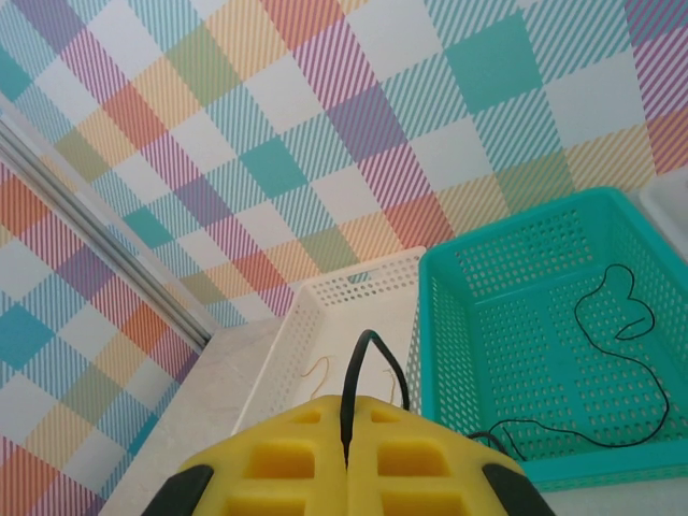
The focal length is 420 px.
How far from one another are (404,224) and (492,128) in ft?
0.64

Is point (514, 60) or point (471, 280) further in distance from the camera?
point (471, 280)

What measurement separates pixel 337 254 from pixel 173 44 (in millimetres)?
406

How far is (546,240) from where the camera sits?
1.869 ft

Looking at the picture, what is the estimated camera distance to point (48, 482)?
73.1cm

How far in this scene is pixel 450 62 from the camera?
1.646ft

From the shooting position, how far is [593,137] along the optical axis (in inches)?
20.04

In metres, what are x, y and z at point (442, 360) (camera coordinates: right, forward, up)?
(0.118, 0.479, -0.115)

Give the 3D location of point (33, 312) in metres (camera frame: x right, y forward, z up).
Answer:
(-0.562, 0.771, -0.097)

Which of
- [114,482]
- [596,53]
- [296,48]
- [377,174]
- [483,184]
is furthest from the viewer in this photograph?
[114,482]

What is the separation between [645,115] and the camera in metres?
0.48

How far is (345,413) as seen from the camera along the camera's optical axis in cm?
8.0

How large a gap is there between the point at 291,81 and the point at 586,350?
50.0cm

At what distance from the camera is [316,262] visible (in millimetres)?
781

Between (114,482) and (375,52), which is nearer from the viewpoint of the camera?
(375,52)

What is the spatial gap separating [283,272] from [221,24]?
436mm

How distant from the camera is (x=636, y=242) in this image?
1.492 ft
